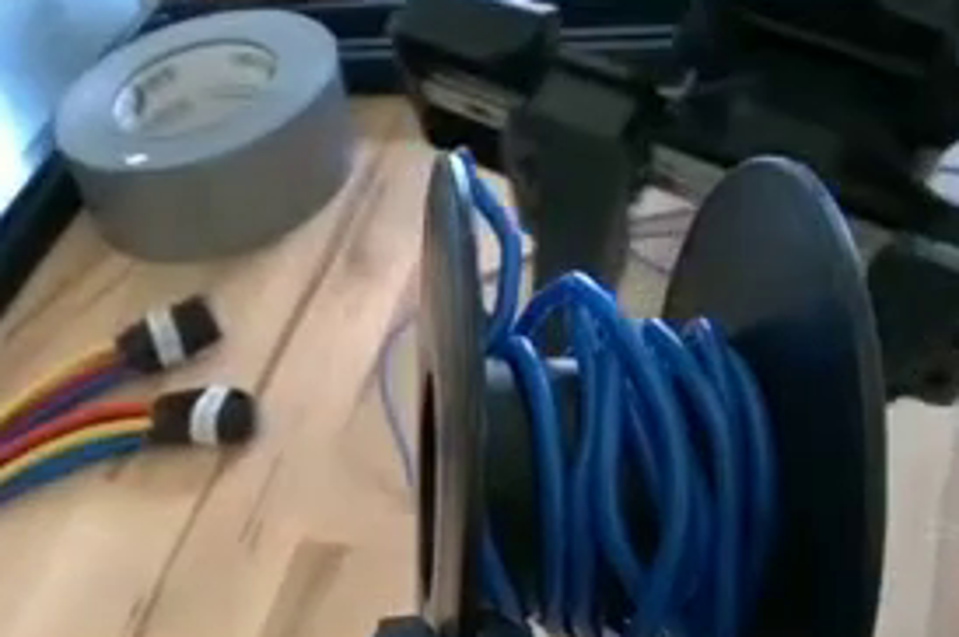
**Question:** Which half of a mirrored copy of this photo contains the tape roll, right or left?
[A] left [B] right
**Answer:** B

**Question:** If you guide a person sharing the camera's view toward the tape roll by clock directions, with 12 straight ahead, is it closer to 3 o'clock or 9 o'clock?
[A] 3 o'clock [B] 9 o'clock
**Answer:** B

